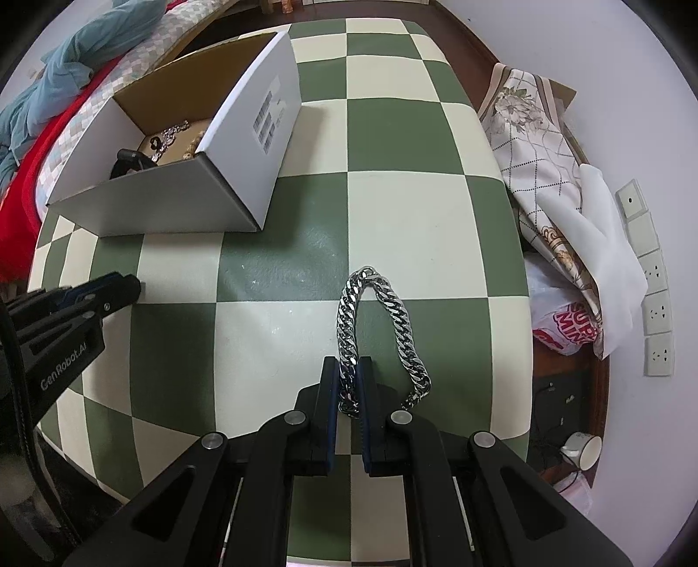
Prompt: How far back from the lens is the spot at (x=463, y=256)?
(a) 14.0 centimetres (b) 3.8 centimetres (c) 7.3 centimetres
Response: a

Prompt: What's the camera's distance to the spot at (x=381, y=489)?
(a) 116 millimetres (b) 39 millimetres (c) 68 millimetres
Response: a

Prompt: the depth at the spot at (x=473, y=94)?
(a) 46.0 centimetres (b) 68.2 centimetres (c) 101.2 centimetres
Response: b

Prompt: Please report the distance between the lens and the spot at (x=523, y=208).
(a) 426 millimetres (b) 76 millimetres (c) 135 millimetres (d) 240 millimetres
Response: a

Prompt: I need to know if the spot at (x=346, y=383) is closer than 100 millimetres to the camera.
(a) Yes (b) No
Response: b

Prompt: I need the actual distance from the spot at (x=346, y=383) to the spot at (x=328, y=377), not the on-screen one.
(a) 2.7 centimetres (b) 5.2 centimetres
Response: a

